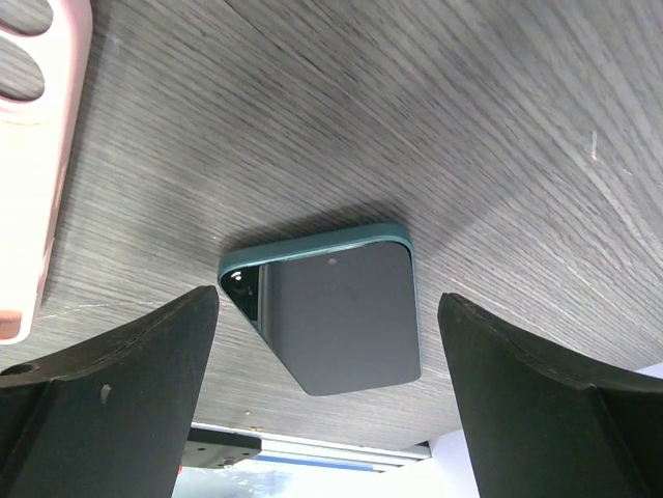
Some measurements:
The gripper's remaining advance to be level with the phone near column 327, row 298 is 0.3 inches.
